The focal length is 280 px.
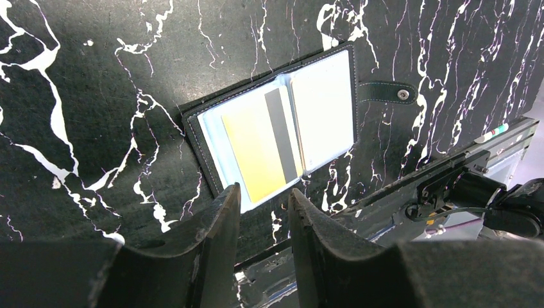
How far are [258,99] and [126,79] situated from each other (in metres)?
0.08

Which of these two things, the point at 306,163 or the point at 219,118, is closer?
the point at 219,118

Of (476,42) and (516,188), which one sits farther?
(516,188)

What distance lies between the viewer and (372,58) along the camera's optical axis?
10.13 inches

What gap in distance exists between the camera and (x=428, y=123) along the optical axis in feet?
1.16

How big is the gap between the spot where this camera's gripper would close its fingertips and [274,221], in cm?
13.1

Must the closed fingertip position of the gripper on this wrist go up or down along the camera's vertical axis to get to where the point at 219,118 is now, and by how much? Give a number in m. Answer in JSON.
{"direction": "up", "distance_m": 0.043}

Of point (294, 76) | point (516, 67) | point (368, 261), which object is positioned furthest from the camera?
point (516, 67)

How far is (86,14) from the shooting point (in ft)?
0.46

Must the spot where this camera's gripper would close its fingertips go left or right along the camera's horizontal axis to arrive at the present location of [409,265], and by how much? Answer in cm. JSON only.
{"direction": "right", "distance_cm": 1.9}

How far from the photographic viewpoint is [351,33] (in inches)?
9.16

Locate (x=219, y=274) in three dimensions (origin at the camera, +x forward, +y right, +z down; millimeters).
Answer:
(88, -15, 38)

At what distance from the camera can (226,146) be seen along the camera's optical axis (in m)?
0.20

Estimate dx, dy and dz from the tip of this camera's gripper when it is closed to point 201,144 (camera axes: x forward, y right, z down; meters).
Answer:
(0.040, -0.042, -0.026)

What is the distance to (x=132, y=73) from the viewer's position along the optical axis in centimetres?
16.0

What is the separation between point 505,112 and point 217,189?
53.3 cm

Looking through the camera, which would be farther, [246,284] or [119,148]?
[246,284]

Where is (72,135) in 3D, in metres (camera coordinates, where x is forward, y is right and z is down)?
(0.156, -0.111, -0.012)

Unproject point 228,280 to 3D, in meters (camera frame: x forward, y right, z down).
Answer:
(0.111, -0.015, 0.050)

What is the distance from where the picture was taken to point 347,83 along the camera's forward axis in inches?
9.46

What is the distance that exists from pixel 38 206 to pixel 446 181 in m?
0.49

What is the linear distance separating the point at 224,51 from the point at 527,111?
63.6 centimetres

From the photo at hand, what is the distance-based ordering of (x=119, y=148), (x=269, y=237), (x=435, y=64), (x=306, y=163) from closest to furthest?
(x=119, y=148), (x=306, y=163), (x=269, y=237), (x=435, y=64)

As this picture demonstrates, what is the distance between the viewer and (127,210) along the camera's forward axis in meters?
0.19

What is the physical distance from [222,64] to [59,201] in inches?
5.20

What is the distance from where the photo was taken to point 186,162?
199mm

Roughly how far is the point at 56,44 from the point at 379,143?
0.30 m
